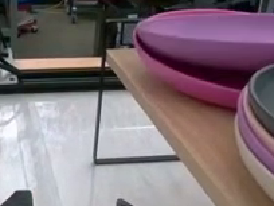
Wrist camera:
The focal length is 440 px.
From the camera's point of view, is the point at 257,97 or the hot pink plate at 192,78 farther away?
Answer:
The hot pink plate at 192,78, it's more distant.
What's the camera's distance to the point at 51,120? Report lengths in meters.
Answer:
Depth: 0.638 meters.
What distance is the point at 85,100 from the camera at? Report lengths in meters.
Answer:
About 0.719 meters.
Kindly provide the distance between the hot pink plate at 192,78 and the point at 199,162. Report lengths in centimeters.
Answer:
Just about 8.7 centimeters.
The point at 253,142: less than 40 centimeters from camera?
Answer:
yes
